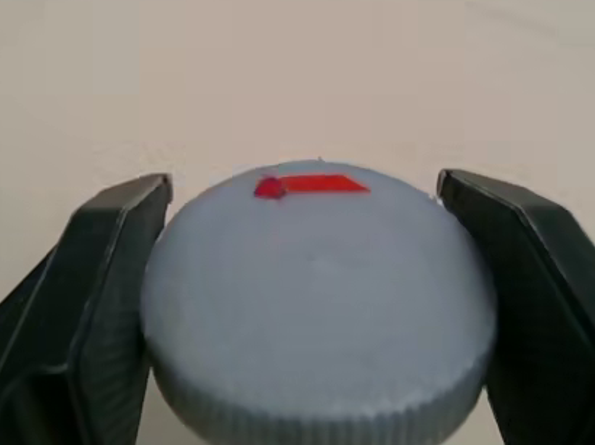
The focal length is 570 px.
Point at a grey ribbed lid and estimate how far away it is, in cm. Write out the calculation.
Position in the image: (318, 323)
Edge pixels: (145, 290), (490, 344)
Span in the image = √((490 − 145)² + (344 − 290)²) = 349 px
Physical span ≈ 4.4 cm
Distance from the camera = focal length × physical span / span in the image = 570 × 4.4 / 349 = 7.2 cm
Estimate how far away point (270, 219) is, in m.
0.078
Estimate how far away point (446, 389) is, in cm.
6.2
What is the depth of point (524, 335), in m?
0.068
